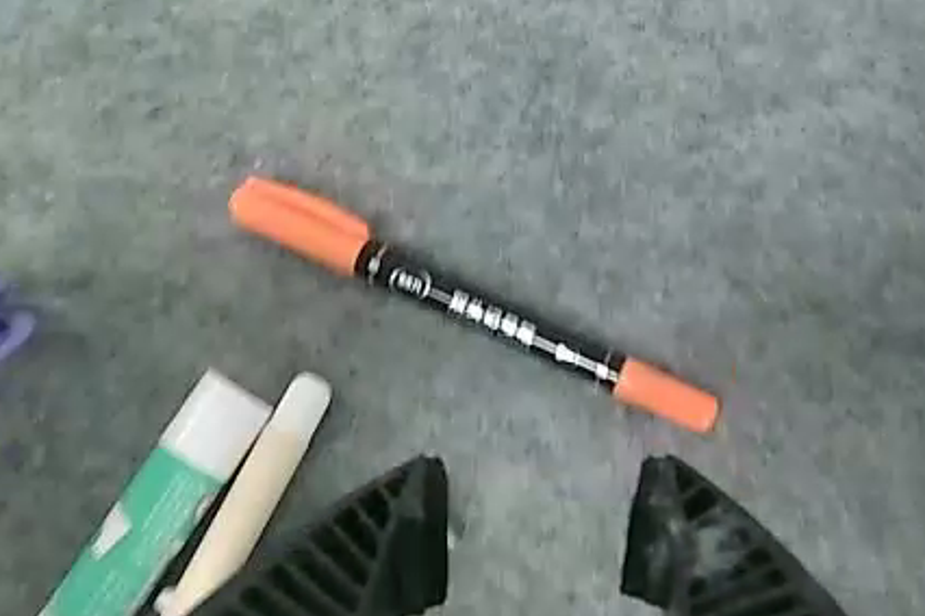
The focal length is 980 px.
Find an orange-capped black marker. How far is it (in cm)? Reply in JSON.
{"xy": [465, 302], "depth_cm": 25.2}
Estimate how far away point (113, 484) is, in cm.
25.6
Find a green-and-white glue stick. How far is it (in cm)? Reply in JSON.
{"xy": [140, 534], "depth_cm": 23.3}
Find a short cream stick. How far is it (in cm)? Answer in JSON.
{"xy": [257, 486], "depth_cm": 24.1}
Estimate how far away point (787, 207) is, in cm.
26.0
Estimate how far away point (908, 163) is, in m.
0.26
